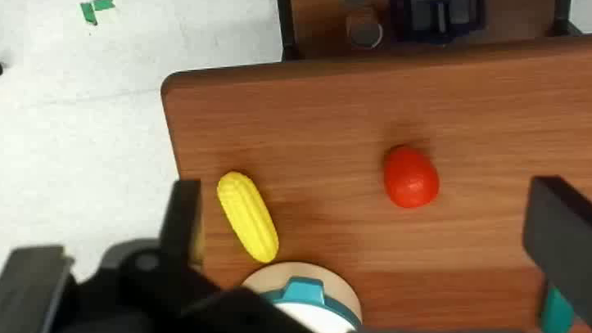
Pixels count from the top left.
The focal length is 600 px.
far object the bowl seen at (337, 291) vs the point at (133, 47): the point at (133, 47)
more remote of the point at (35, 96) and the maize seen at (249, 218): the point at (35, 96)
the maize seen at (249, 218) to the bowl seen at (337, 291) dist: 4 inches
